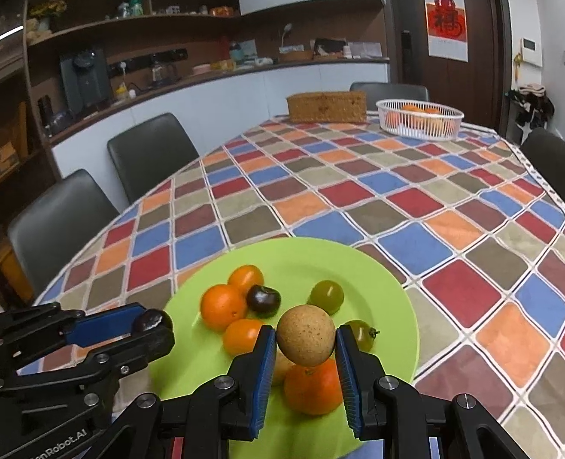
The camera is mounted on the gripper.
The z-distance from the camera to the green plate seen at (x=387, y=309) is 190 millimetres.
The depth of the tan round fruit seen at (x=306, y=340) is 107 millimetres.
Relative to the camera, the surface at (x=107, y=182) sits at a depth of 860 millimetres.
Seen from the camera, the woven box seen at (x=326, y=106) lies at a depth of 773 millimetres.
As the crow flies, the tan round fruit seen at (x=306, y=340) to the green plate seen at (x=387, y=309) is 112 millimetres.
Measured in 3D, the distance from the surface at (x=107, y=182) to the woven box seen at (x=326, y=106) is 842 millimetres.
